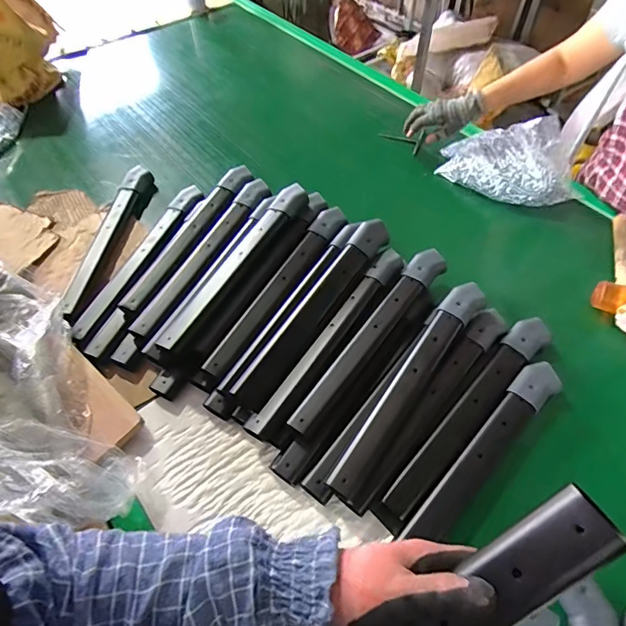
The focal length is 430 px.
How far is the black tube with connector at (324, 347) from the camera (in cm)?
68.2
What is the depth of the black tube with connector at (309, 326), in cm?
68.8
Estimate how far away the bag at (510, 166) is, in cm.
91.2
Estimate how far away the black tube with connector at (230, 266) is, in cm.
74.9
